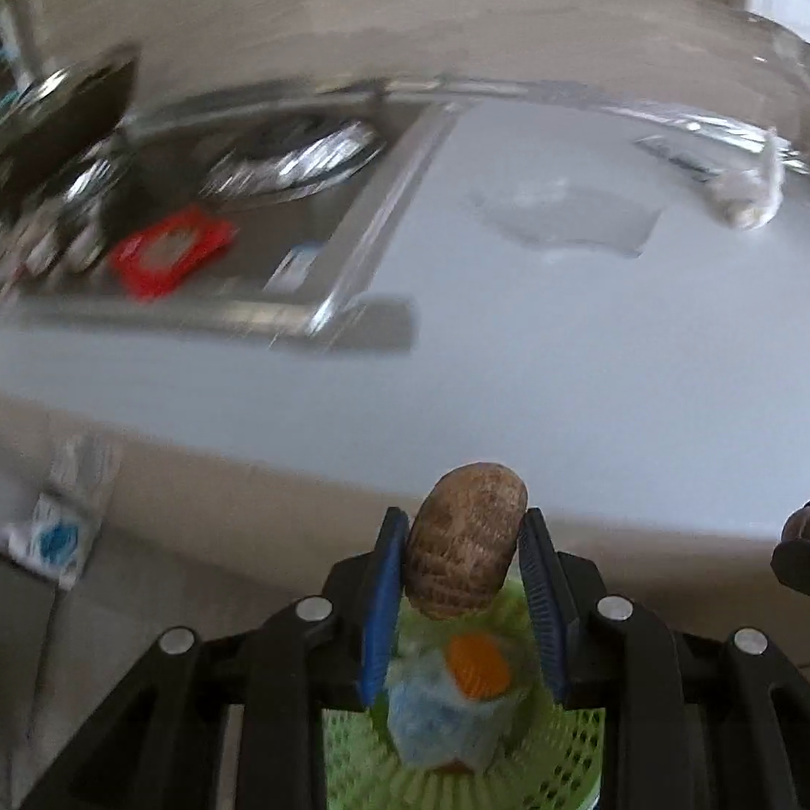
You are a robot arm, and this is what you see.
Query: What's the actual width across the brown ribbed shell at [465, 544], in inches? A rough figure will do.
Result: ~1 inch
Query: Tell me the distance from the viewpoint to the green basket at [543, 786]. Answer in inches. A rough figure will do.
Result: ~12 inches
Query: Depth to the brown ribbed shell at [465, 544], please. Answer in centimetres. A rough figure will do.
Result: ~10 centimetres
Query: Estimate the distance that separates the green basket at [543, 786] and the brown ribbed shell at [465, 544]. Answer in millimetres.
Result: ~385 millimetres
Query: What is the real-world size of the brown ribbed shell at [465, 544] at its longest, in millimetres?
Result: ~41 millimetres
